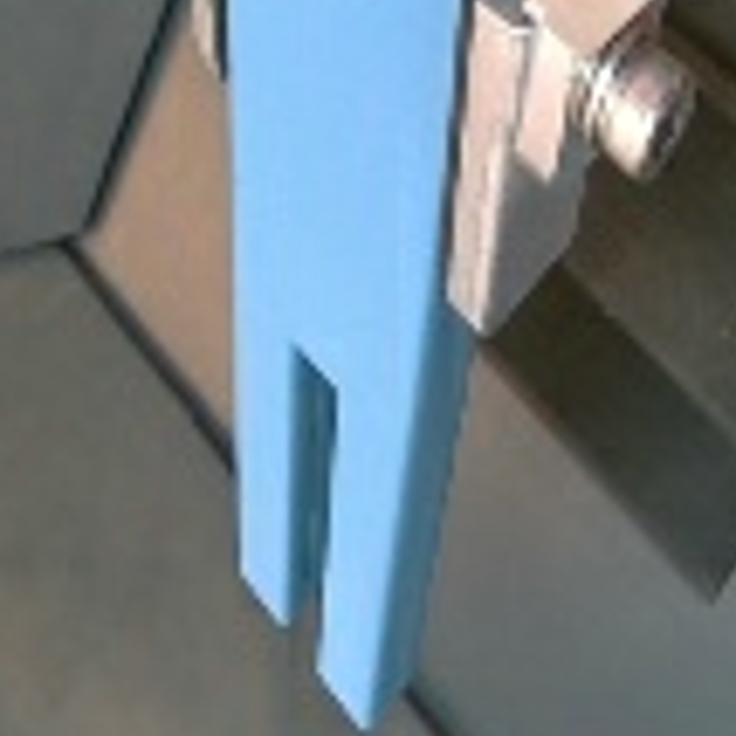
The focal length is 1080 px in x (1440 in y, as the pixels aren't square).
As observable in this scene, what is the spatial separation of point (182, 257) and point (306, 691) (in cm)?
15.5

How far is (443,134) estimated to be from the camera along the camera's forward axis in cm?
12.3

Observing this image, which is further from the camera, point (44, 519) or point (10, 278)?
point (10, 278)

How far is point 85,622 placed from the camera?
45.3 centimetres

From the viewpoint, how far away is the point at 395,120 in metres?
0.129

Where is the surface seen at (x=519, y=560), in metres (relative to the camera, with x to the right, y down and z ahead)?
(0.058, 0.056, 0.419)

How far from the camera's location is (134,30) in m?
0.470

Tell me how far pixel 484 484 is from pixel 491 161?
312 millimetres

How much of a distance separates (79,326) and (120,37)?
10.4 centimetres

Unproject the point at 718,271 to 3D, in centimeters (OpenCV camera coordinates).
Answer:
(11.7, -2.4, 36.3)

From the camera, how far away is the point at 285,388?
7.21 inches

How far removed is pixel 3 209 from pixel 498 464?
252 millimetres

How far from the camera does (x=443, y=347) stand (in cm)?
15.3

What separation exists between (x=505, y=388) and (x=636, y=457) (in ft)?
0.215

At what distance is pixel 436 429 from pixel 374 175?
0.042m

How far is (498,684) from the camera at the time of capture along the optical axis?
43.0 centimetres

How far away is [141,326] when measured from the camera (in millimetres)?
503

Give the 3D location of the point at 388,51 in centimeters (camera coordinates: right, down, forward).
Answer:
(0.2, -2.8, 12.4)

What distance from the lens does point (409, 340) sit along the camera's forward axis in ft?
0.489
